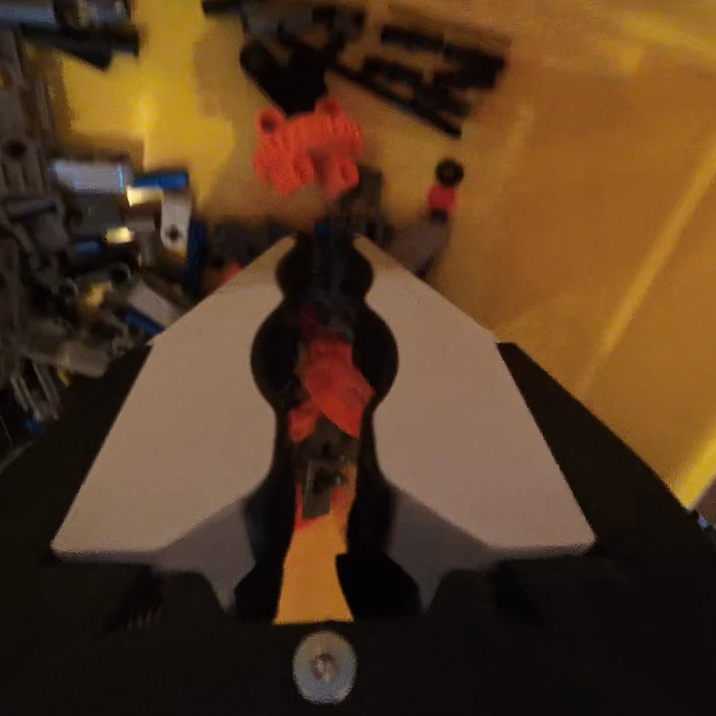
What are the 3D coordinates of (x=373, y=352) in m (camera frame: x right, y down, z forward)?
(0.002, -0.002, 0.102)

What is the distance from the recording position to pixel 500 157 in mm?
140

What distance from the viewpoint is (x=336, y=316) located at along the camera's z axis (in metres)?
0.149

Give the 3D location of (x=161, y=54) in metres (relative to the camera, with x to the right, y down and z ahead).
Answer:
(-0.049, -0.076, 0.124)

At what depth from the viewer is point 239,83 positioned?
0.132 m

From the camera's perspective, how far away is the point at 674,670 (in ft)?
0.195

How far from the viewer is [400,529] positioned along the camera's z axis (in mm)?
74

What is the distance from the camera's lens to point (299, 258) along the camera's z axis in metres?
0.121

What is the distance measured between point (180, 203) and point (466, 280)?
8.2cm

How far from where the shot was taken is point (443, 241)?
0.520 ft

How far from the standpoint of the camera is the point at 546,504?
0.240ft

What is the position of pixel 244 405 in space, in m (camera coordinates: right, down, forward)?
(-0.018, 0.006, 0.085)

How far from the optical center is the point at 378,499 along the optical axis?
0.075m
